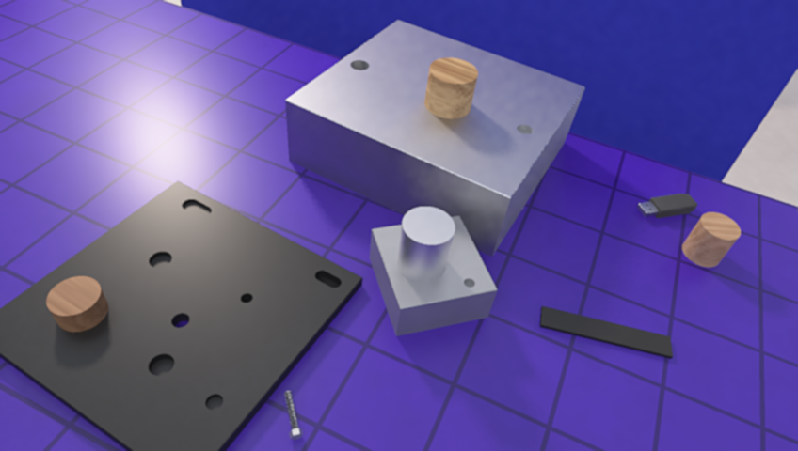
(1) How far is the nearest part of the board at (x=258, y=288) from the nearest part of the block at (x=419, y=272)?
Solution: 0.4 inches
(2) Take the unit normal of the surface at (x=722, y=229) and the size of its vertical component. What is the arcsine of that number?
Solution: 90°
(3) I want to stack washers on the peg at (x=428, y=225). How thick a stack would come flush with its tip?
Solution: 1.4 inches
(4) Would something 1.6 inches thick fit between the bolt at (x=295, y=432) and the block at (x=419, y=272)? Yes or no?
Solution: yes
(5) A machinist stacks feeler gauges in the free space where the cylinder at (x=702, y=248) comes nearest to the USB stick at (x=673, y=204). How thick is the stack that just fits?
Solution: 1.0 inches
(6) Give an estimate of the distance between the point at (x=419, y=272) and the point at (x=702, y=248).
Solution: 8.9 inches
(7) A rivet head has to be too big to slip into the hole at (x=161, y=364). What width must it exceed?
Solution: 0.6 inches
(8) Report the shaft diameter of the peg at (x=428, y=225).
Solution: 1.3 inches
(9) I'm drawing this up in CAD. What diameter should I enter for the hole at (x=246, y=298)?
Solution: 0.3 inches
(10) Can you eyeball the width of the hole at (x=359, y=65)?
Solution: 0.6 inches
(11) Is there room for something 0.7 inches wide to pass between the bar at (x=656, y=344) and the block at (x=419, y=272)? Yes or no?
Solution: yes
